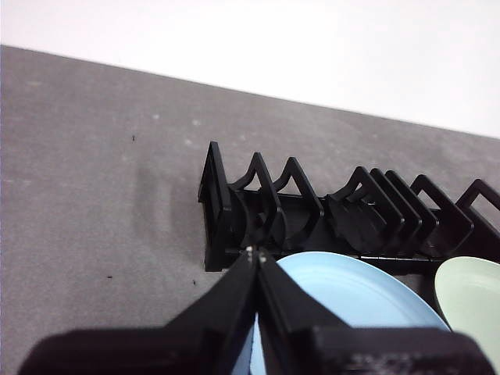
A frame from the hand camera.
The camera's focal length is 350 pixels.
To get the tool pointing straight at the blue plate seen at (x=352, y=294), which way do I go and by how much? Round it. Reply in plain English.
Answer:
To center the blue plate seen at (x=352, y=294) on the tool axis, the gripper moves 4 inches right and 6 inches down.
Give the depth of the blue plate seen at (x=352, y=294) relative to the camera. Round it. Reply in plain English.
Answer:
The blue plate seen at (x=352, y=294) has a depth from the camera of 15 inches.
